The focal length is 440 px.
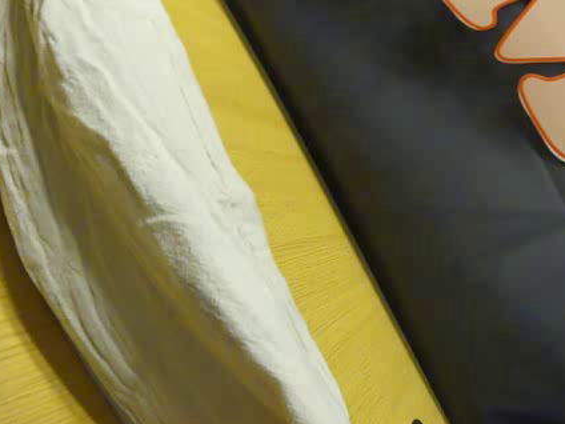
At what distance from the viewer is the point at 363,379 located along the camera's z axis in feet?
1.528

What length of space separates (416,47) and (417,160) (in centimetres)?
20.7

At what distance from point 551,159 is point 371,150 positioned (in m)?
0.273

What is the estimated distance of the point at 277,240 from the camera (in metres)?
0.479

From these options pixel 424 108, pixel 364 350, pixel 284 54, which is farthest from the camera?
pixel 284 54

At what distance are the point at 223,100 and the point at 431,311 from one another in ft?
1.532

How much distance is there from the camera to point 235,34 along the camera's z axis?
72.1 cm

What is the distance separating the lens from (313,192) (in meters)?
0.645

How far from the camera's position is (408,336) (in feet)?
2.127

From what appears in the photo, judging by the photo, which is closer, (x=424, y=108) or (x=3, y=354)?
(x=3, y=354)

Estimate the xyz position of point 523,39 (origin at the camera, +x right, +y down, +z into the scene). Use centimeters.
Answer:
(33.3, -30.8, 51.3)

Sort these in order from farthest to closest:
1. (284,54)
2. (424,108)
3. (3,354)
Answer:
(284,54) > (424,108) > (3,354)

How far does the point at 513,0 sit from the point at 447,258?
47.1 centimetres

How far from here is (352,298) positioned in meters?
0.563

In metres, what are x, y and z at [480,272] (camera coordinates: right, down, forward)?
(0.288, 0.095, 0.569)

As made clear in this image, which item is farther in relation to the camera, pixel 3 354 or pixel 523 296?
pixel 523 296

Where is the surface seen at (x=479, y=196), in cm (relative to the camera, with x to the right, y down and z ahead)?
(28.1, -3.2, 57.0)

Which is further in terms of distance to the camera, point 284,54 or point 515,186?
point 284,54

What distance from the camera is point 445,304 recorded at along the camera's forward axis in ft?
1.969

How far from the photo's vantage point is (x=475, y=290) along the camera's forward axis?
0.574 meters

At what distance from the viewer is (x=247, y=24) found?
747mm

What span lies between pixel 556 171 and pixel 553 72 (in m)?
0.170

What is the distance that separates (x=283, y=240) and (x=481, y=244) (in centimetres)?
29.8
